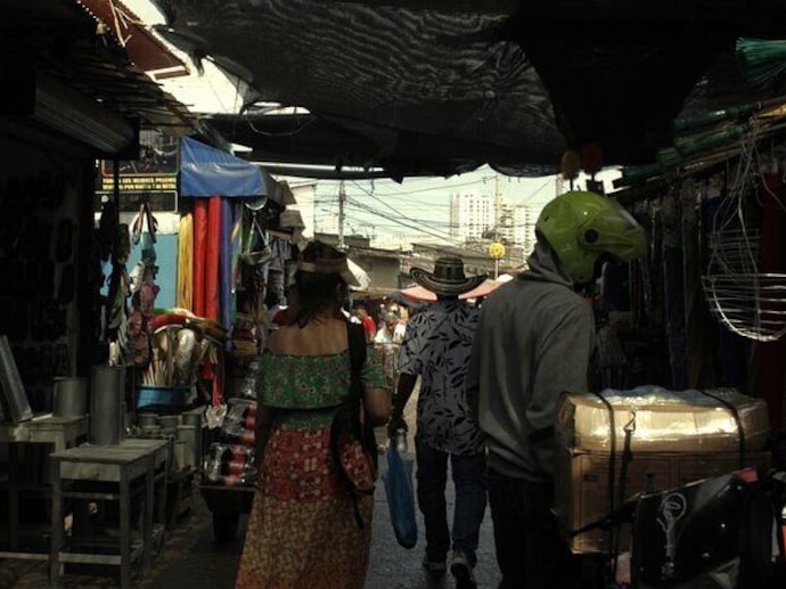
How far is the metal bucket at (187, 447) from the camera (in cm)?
775.0
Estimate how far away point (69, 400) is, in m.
6.621
